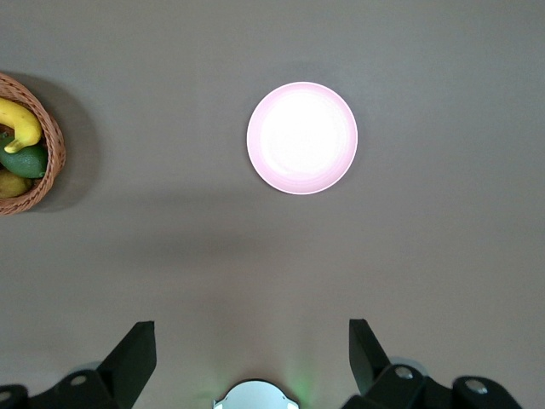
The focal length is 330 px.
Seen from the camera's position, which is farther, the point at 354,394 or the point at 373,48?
the point at 354,394

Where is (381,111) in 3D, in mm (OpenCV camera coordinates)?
(195, -172, 597)

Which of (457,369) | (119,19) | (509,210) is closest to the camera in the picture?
(119,19)

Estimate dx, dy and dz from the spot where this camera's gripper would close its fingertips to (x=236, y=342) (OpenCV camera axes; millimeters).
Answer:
(-70, 231, 534)

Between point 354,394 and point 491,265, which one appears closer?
point 491,265

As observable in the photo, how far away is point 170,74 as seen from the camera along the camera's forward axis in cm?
58.6

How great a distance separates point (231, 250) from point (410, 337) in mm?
422

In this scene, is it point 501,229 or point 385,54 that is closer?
point 385,54

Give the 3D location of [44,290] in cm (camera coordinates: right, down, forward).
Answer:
(-47.5, 17.6, 67.5)

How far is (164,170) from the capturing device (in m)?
0.621

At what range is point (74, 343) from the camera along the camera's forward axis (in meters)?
0.700

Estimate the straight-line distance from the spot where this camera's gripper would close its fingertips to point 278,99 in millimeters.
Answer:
485

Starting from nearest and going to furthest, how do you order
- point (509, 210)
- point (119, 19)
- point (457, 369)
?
point (119, 19) → point (509, 210) → point (457, 369)

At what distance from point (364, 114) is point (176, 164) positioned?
360mm

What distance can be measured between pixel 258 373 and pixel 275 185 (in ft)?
1.372

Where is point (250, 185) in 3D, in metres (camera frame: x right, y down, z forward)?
(-0.045, -0.039, 0.626)

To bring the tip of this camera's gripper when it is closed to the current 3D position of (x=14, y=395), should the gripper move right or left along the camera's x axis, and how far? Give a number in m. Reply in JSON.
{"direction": "left", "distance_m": 0.065}

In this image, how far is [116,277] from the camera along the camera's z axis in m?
0.667

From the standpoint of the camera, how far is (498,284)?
2.183 feet

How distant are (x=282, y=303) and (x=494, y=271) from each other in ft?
1.424

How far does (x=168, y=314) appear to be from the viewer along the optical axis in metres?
0.684

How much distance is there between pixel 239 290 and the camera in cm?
67.2

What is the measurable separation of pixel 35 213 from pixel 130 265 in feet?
0.686

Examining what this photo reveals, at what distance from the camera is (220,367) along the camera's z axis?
2.330 ft

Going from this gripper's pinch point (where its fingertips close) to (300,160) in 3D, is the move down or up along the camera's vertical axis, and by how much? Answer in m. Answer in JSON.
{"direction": "up", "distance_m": 0.143}

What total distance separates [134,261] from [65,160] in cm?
23.0

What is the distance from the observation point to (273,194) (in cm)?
62.9
